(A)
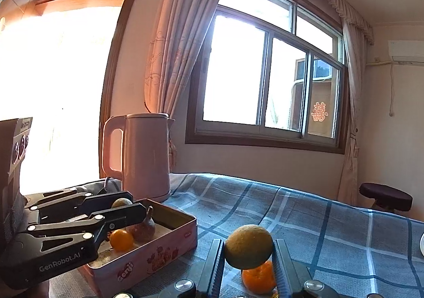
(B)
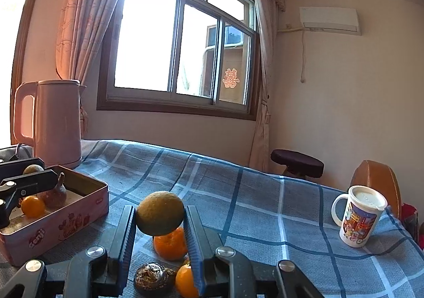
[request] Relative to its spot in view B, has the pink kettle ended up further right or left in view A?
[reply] Right.
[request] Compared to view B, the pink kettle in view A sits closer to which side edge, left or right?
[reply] Right.
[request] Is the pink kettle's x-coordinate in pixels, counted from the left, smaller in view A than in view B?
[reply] No.
